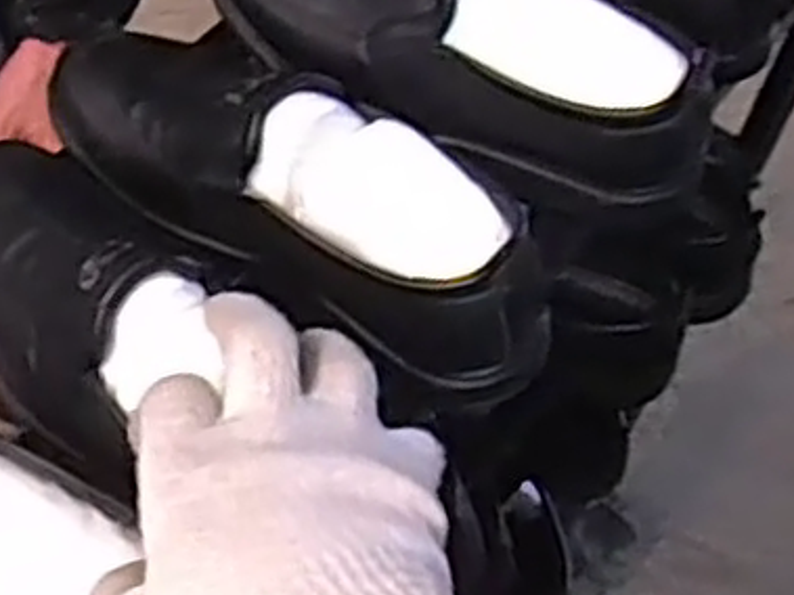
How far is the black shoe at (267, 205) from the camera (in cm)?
58.5
